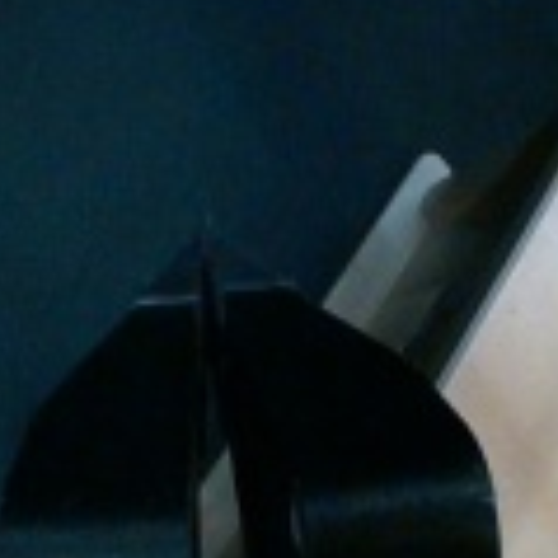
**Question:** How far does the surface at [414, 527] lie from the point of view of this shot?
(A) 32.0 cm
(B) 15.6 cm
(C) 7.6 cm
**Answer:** (C) 7.6 cm

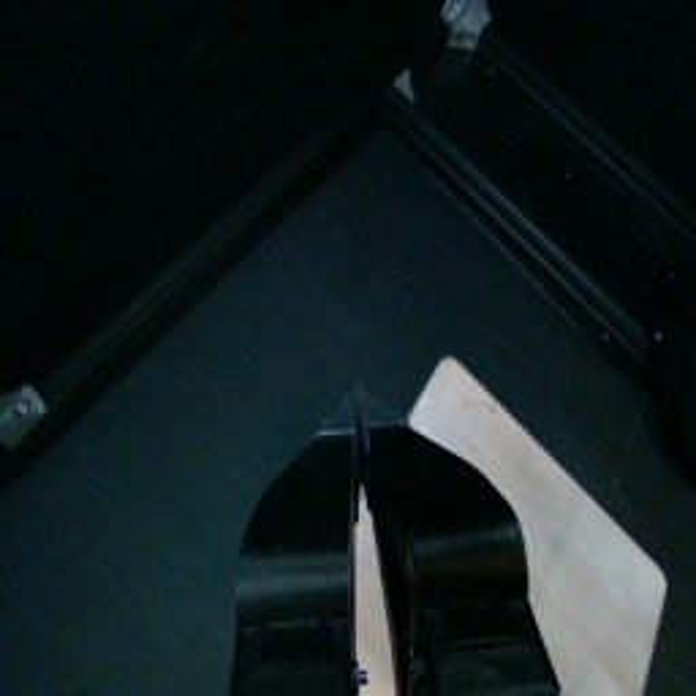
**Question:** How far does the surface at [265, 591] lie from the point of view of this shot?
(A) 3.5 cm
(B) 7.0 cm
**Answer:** (B) 7.0 cm

